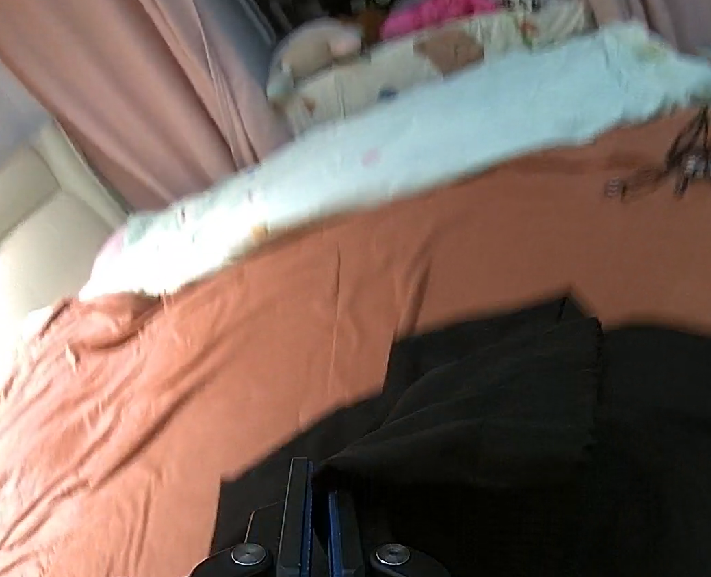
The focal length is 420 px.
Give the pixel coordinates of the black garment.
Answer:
(631, 485)

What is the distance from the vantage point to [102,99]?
3.804 ft

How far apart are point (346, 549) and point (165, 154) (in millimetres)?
1457

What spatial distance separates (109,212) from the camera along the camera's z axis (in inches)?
51.51

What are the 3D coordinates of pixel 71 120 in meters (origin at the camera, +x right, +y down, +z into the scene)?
(-0.957, -0.639, 1.174)

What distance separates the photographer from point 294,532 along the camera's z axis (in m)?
0.080

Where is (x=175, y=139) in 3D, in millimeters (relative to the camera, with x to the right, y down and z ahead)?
(-573, -514, 1265)

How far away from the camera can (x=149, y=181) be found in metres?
1.331

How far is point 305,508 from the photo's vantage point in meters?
0.091

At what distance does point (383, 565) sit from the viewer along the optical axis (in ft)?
0.230

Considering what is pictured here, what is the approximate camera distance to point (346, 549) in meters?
0.076

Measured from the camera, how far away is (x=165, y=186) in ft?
4.400
